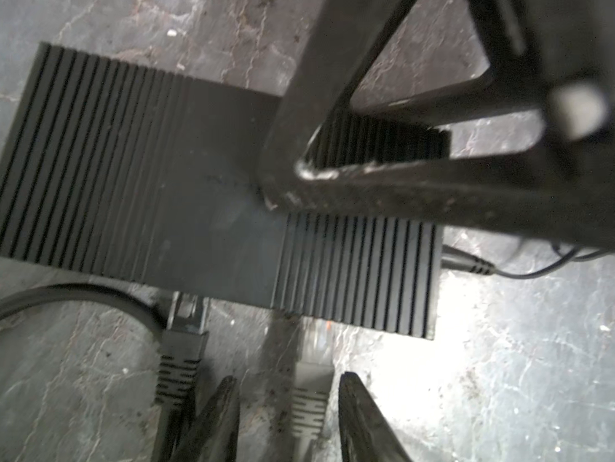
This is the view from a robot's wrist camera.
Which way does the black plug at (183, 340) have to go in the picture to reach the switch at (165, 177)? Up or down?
Up.

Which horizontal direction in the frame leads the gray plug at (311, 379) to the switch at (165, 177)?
Left.

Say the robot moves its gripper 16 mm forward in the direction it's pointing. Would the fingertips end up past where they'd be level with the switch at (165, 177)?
No.

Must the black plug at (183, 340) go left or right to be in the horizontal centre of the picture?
Right.

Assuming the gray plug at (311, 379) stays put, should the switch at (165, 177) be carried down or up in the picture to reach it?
Down.

